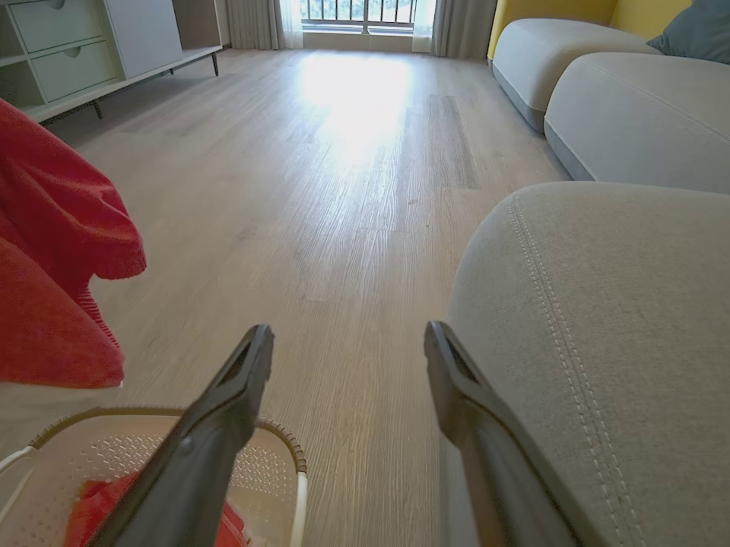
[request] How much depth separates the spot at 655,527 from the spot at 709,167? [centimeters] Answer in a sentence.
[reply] I'd say 46.8cm.
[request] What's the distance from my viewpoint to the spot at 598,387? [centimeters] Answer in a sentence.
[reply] I'd say 22.4cm.
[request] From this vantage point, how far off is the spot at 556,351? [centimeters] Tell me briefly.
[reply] Maybe 25.7cm.
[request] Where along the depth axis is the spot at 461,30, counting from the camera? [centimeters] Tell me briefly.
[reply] Somewhere near 277.7cm.
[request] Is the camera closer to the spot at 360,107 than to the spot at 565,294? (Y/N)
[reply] N
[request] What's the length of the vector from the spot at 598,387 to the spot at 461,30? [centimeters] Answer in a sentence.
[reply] The distance is about 321.2cm.
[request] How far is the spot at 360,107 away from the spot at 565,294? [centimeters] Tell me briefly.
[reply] 168.0cm or so.
